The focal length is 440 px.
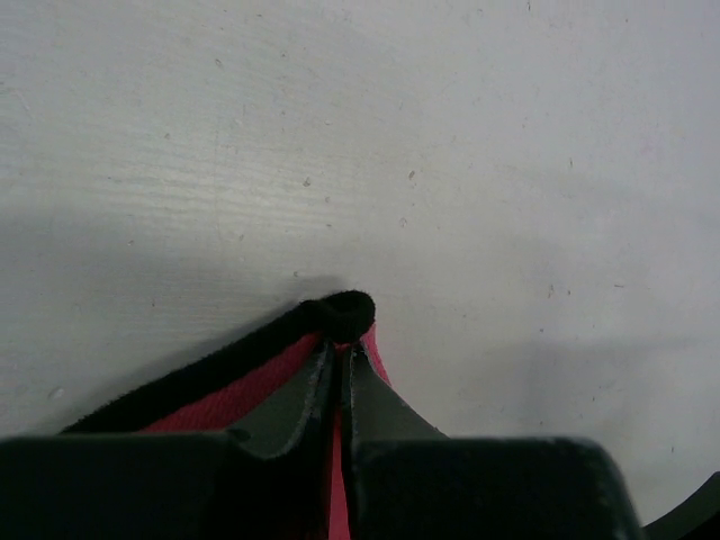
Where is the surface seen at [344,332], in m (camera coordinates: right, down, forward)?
(-0.007, 0.019, 0.143)

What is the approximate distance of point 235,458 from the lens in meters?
0.04

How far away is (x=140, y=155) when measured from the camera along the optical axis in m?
0.12

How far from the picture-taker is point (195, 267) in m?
0.13

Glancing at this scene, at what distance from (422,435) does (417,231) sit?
4.32 inches

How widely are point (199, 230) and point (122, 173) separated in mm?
25

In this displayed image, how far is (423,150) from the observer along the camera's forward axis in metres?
0.17

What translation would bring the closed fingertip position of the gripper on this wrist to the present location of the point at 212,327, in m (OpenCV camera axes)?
(-0.040, -0.008, -0.014)

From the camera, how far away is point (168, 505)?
0.099 ft

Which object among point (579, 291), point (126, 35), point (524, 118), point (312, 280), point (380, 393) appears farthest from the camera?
point (579, 291)

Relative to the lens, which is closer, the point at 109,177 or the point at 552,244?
the point at 109,177

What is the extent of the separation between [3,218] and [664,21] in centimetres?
33.5

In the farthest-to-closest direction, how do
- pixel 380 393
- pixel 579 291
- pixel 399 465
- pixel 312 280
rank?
pixel 579 291 > pixel 312 280 > pixel 380 393 > pixel 399 465

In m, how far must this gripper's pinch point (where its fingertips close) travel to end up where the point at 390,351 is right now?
0.03

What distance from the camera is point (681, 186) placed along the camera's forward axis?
28.3cm

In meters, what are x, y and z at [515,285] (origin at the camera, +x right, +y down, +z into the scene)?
(0.070, 0.005, 0.205)

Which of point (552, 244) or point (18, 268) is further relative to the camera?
point (552, 244)

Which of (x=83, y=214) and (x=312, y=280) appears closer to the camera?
(x=83, y=214)

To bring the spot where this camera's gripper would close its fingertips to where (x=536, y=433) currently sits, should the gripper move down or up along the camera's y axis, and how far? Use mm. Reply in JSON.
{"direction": "down", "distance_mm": 57}

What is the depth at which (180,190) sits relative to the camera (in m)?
0.13

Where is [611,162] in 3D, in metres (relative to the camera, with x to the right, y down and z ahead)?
(0.134, -0.061, 0.239)

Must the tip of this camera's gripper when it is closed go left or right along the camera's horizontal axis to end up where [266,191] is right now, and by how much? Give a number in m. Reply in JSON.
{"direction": "left", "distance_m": 0.024}

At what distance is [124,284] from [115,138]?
4.0 cm

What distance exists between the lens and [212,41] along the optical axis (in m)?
0.13

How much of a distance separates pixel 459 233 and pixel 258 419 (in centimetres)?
12.6

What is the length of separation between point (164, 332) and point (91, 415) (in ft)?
0.09

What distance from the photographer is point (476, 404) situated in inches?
7.75
